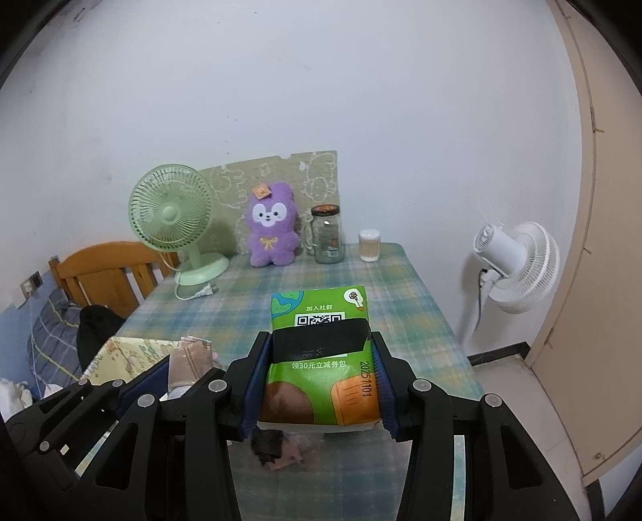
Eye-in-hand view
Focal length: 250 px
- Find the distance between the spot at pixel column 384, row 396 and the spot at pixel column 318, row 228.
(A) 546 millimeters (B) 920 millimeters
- A
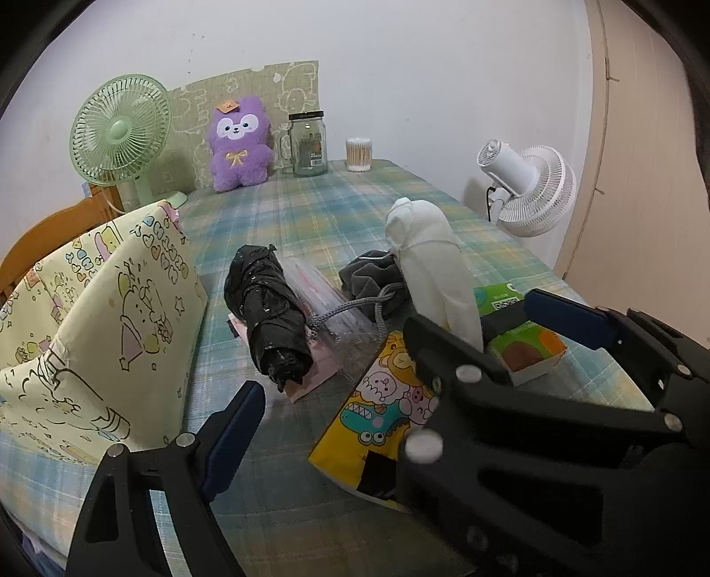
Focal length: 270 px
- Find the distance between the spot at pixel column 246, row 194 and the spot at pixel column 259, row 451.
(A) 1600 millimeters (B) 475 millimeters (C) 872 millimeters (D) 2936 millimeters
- B
